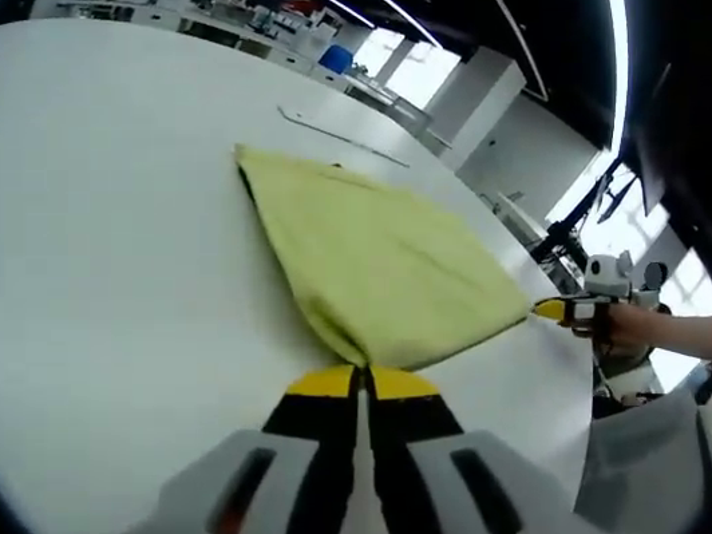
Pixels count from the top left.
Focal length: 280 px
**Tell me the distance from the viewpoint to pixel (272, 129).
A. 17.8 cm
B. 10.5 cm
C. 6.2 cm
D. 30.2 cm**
D

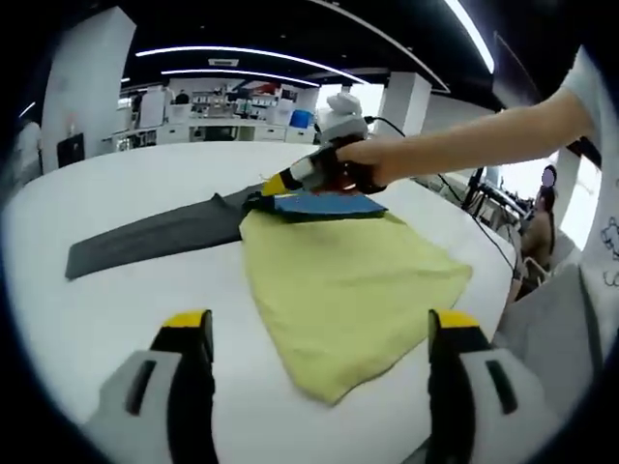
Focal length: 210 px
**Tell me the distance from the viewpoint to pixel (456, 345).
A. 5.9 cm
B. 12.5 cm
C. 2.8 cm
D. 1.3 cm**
A

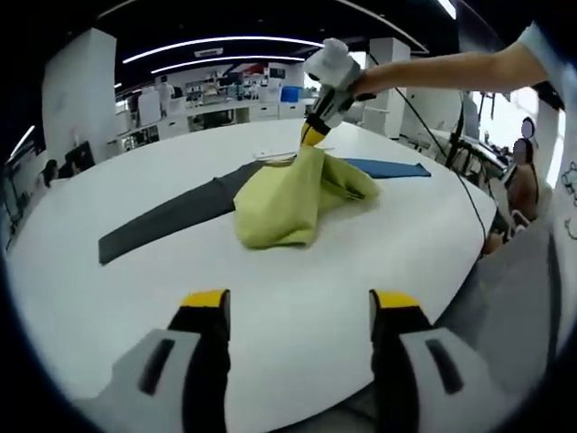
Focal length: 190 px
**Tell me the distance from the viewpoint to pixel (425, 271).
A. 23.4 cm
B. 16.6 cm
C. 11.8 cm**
A

